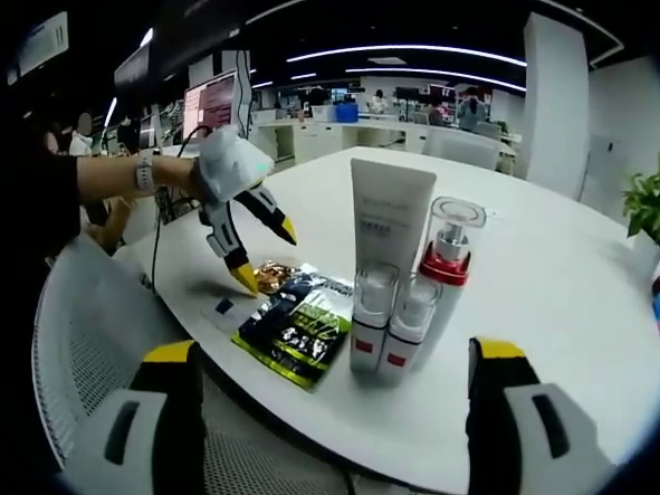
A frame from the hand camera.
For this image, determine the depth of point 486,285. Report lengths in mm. 294
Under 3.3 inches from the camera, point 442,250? No.
